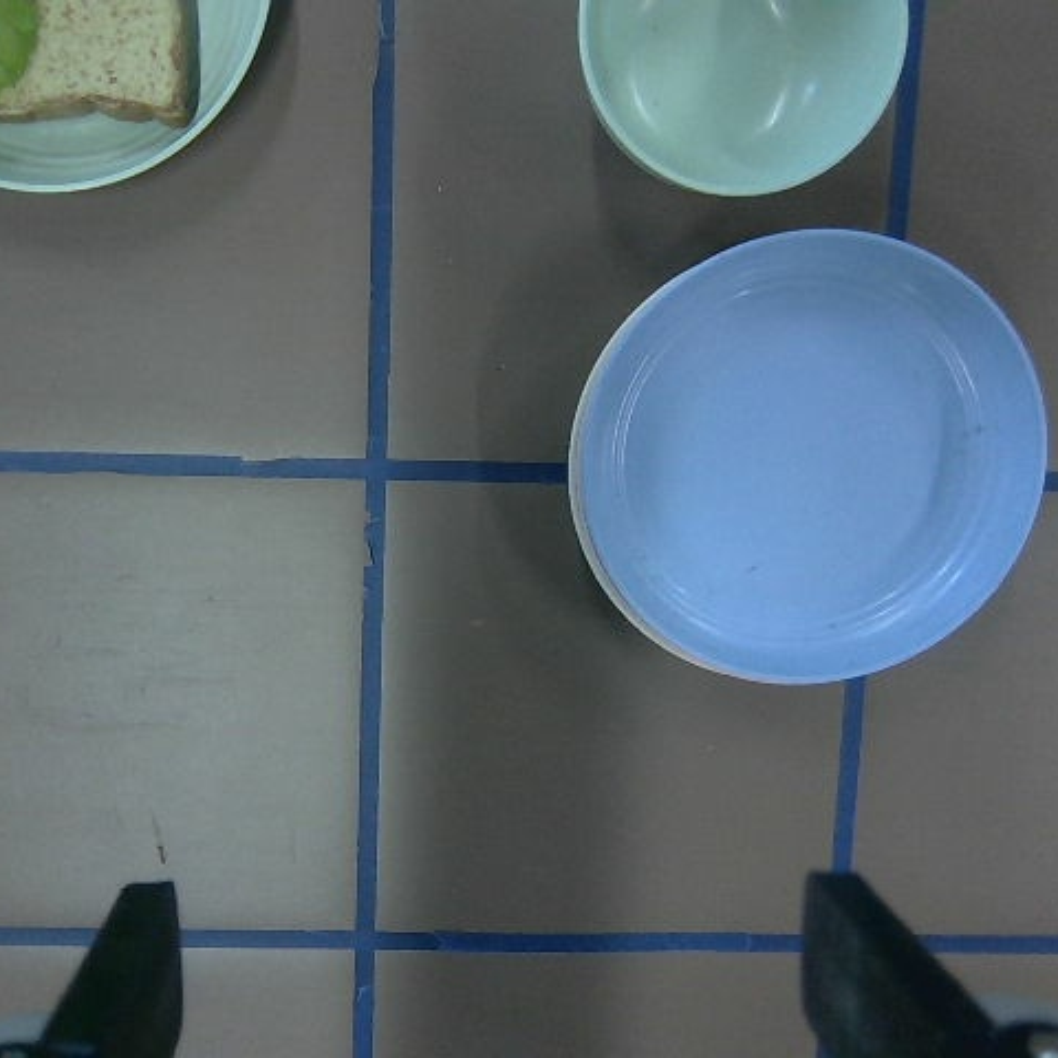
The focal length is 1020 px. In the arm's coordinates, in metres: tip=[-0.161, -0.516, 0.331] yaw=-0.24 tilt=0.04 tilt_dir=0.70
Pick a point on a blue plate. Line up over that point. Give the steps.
Blue plate: at (807, 441)
Where the gripper would land: (418, 596)
Gap right in the image ≈ 0.187 m
Gap up in the image ≈ 0.073 m
Image right, in the arm's axes = (cos(yaw), sin(yaw)) = (cos(-0.24), sin(-0.24)) = (0.971, -0.238)
Image up, in the arm's axes = (-sin(yaw), cos(yaw)) = (0.238, 0.971)
Move = gap right · image right + gap up · image up = 0.187 · (0.971, -0.238) + 0.073 · (0.238, 0.971) = (0.199, 0.026) m
Goal = tip + move = (-0.161, -0.516) + (0.199, 0.026) = (0.038, -0.490) m
Length of the move = √(0.199² + 0.026²) = 0.201 m
Lined up before the move (within 0.02 m)? 0.201 ≥ 0.02, so no
